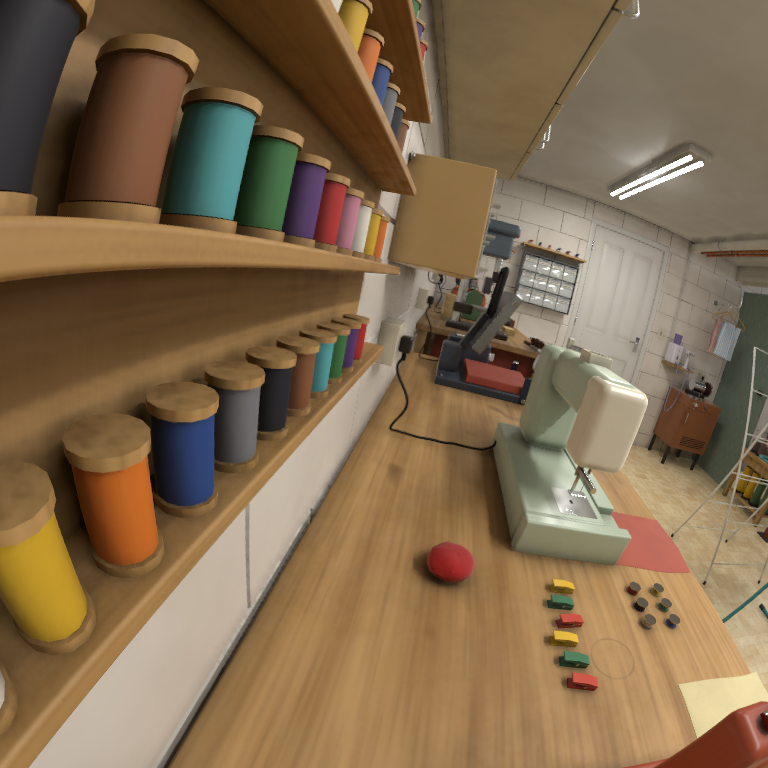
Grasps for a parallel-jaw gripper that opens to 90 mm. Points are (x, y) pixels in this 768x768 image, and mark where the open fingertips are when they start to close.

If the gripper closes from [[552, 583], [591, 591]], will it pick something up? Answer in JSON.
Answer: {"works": false, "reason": "misses"}

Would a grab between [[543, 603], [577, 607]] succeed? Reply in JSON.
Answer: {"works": true}

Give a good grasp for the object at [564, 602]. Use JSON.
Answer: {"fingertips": [[538, 601], [582, 606]]}

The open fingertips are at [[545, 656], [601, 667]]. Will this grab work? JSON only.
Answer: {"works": true}

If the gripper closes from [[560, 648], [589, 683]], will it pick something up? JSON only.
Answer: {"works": false, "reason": "blocked"}

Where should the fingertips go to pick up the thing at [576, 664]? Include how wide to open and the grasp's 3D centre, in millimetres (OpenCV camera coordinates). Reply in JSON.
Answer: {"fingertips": [[542, 658], [603, 665]], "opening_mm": 82, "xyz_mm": [214, 314, 309]}

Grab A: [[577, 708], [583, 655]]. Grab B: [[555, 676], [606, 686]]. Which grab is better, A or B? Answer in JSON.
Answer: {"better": "B", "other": "blocked"}

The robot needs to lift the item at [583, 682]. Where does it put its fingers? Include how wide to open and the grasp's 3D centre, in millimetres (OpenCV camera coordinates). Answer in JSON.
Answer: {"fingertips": [[551, 686], [609, 681]], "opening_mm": 78, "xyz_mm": [213, 323, 279]}

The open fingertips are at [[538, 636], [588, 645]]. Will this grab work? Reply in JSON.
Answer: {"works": true}

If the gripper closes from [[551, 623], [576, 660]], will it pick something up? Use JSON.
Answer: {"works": false, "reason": "blocked"}

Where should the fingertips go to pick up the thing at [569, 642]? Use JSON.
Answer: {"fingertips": [[542, 643], [584, 639]]}

